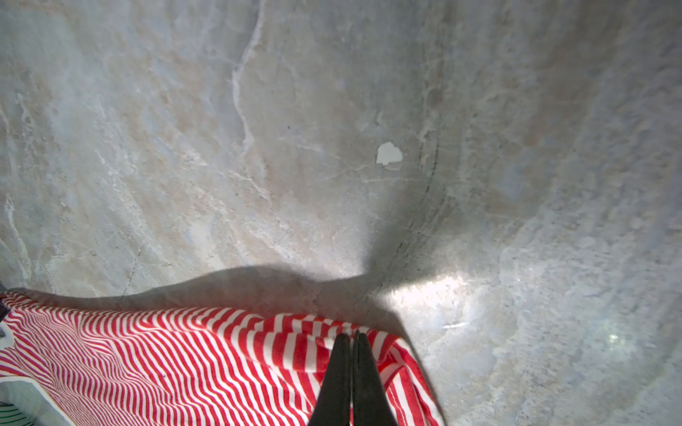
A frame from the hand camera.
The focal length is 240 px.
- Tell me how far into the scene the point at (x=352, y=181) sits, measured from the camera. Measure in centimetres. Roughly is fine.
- 9 centimetres.
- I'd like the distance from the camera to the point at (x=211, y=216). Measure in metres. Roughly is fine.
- 0.11 metres.
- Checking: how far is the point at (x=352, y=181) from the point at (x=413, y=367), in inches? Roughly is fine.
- 3 inches.
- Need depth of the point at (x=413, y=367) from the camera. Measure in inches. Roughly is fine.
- 4 inches.
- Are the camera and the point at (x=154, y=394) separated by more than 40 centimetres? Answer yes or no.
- No.
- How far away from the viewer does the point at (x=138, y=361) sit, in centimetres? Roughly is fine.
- 17 centimetres.
